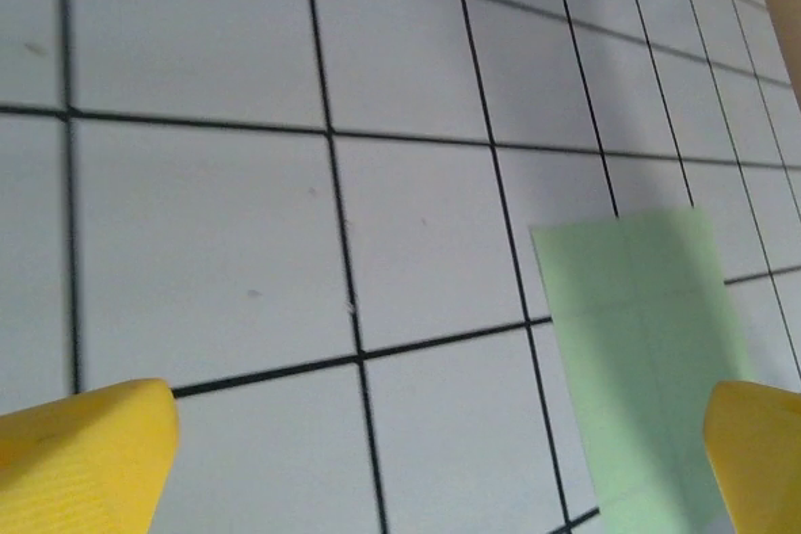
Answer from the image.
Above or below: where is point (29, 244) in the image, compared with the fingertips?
In the image, point (29, 244) is above the fingertips.
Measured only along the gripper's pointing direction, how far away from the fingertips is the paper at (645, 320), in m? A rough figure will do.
Around 0.21 metres forward.
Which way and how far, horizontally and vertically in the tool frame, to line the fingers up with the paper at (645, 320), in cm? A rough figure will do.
Go 13 centimetres to the right and 14 centimetres down.
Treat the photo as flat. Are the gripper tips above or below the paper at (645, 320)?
The gripper tips appear below the paper at (645, 320) in the photo.
